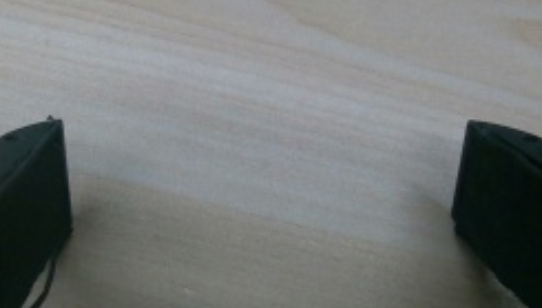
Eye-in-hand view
[request] depth check: the spot at pixel (450, 47) beyond the spot at pixel (186, 182)?
[reply] Yes
[request] Please report how much more distance separates the camera from the spot at pixel (69, 45) than from the spot at pixel (200, 295).
[reply] 2.0 cm
[request] Which is farther out, the spot at pixel (182, 43) or the spot at pixel (490, 216)?
[reply] The spot at pixel (182, 43)
[request] Is the spot at pixel (518, 235) in excess of 3 cm from the lens?
[reply] Yes
[request] If you stretched a string from the spot at pixel (186, 182) straight to the spot at pixel (182, 43), how long would it be?
[reply] 3.8 cm
[request] Estimate the real-world distance between the spot at pixel (490, 216) and the spot at pixel (200, 295).
[reply] 5.5 cm
